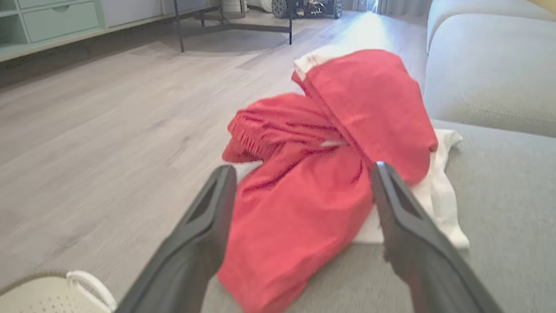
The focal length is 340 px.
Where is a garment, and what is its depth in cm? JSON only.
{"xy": [302, 209], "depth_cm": 26.2}
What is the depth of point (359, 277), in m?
0.254
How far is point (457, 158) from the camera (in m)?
0.392
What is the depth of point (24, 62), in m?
1.906
